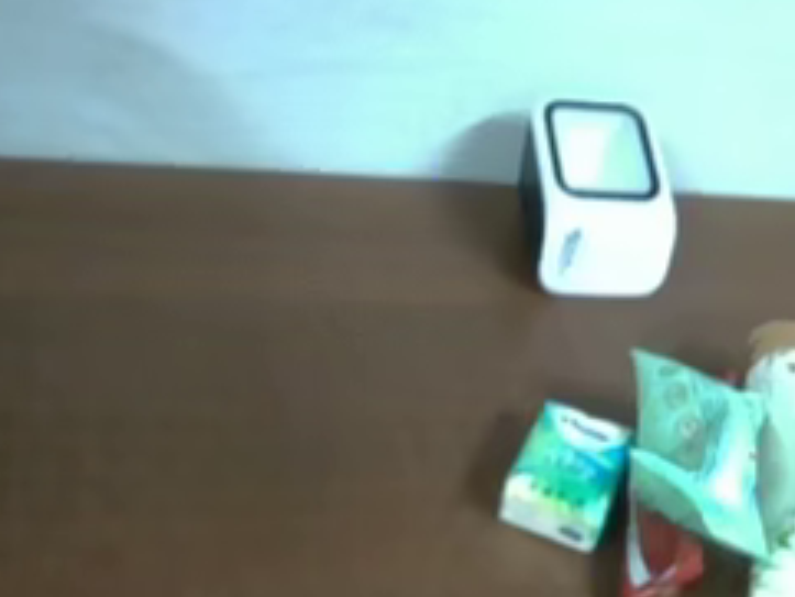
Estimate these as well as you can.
1. Viewed in portrait after an anticlockwise quarter-turn, does the small green-and-white box seen at (562,486) lie toward the bottom or top?
top
2. Right or left: which direction should I push the teal packet seen at (700,420) to close its gap with the photo's centre line?
left
